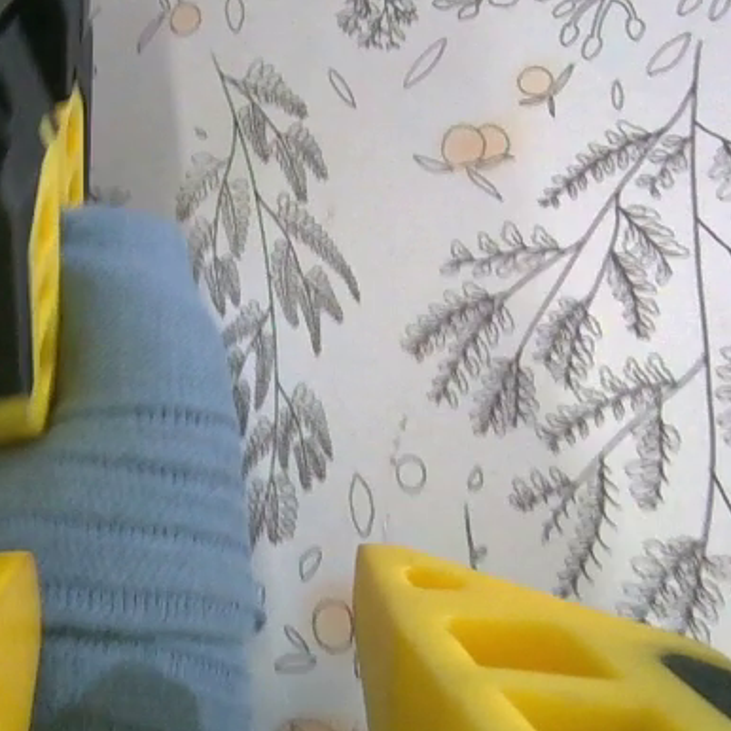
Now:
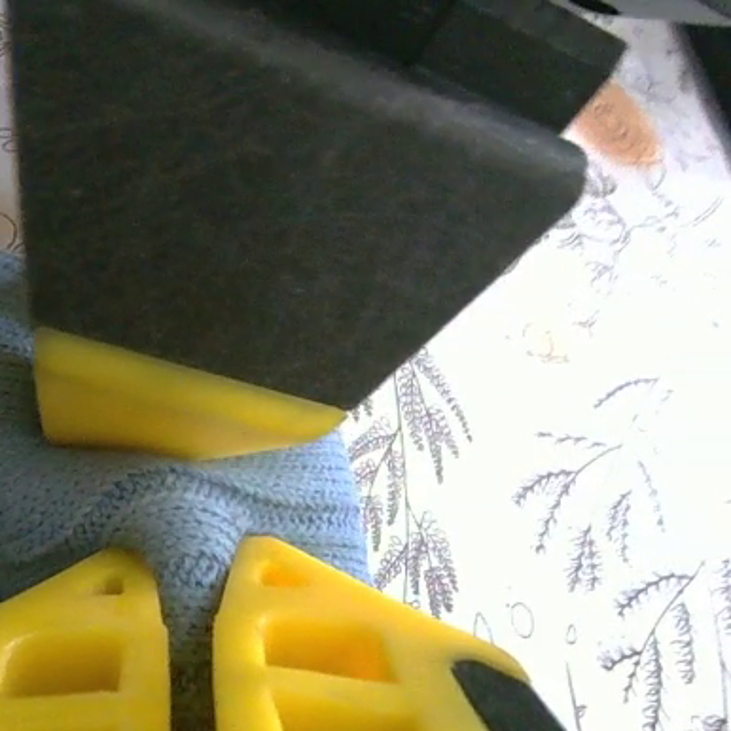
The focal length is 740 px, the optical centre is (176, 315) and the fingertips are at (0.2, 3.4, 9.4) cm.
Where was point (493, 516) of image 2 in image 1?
[381, 372]
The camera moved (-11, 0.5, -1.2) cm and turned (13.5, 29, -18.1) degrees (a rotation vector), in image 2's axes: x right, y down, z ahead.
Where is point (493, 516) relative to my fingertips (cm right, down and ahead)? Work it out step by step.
Same point in image 1: (381, 372)
Lens distortion: small
With the camera's turn undone = (381, 372) rotated by (-13.5, -29, 18.1) degrees = (-56, 558)
Parallax in x = -56 - 493 = -549 px
Pixels from centre = -56 - 176 = -232 px
Depth = (focal length * move right - pixels from centre * move ahead) / parallax = (740 * (-11) - (-232) * (-1.2)) / (-549) = (-8140 - 278.4) / (-549) = -8418.4 / (-549) = 15.3 cm
Right of the camera = (x - centre x) * depth / focal length = (493 - 176) * 15.3 / 740 = 6.6 cm
Down from the camera = (y - centre y) * depth / focal length = (516 - 315) * 15.3 / 740 = 4.2 cm
From the fingertips = (right, down, depth) - fingertips = (6.6, 4.2, 15.3) - (0.2, 3.4, 9.4) = (6.4, 0.8, 5.9) cm
Would the fingertips close on that exact spot? no
